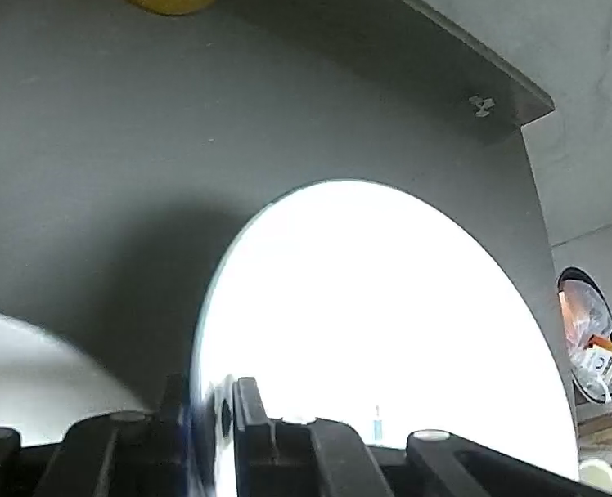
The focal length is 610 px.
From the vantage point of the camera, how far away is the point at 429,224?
208mm

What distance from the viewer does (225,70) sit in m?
0.352

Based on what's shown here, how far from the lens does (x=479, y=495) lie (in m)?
0.076

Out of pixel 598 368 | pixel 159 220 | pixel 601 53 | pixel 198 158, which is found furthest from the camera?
pixel 598 368

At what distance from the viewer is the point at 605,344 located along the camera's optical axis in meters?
0.891

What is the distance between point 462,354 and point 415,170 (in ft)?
0.855

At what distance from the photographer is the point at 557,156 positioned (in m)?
0.765

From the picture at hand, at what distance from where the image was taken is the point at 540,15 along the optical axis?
19.34 inches

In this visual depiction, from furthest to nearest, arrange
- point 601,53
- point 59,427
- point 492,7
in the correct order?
1. point 601,53
2. point 492,7
3. point 59,427

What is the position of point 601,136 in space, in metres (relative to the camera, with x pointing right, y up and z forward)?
(0.393, 0.143, 0.725)

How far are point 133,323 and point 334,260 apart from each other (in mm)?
112

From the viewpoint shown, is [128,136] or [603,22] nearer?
[128,136]

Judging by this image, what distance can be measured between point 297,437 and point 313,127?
1.008 feet

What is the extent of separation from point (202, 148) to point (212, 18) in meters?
0.099

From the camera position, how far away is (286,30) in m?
0.407

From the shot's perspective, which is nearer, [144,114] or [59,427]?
[59,427]

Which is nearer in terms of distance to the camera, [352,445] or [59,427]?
[352,445]

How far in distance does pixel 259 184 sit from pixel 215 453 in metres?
0.226

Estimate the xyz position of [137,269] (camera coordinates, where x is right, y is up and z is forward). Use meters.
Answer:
(-0.077, -0.010, 0.272)

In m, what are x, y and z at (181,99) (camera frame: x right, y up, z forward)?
(-0.067, 0.082, 0.322)

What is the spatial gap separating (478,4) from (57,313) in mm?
418

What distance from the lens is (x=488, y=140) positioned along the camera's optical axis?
0.574 m

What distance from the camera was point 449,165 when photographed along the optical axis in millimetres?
501
